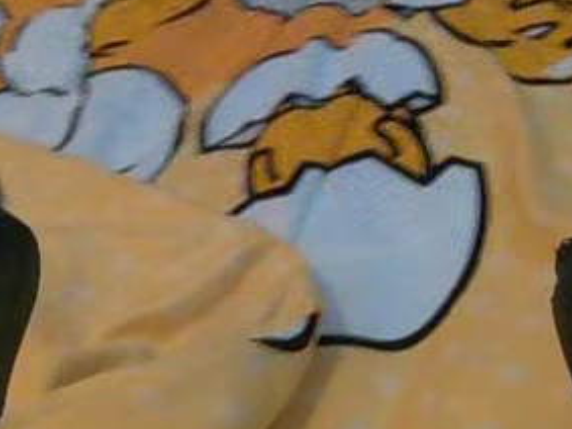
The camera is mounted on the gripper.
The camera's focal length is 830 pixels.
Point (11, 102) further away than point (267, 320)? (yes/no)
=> yes
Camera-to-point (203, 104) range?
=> 19.6 inches
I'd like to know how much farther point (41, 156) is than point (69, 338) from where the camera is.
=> 5.4 inches
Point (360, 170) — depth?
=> 16.3 inches
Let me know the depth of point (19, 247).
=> 3.8 inches
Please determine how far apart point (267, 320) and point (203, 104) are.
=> 8.0 inches
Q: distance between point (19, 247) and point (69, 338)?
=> 9.5 inches
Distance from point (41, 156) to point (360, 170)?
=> 7.2 inches
